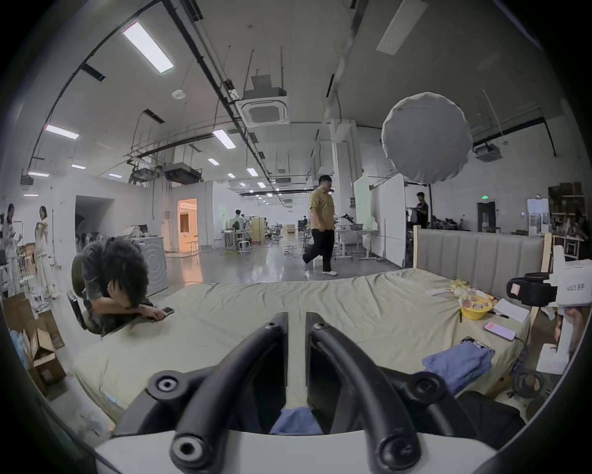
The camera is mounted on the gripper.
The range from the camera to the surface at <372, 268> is 3.3 m.
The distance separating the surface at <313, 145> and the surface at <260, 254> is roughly 5.4 m.
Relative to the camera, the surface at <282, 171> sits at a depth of 7.9 m.
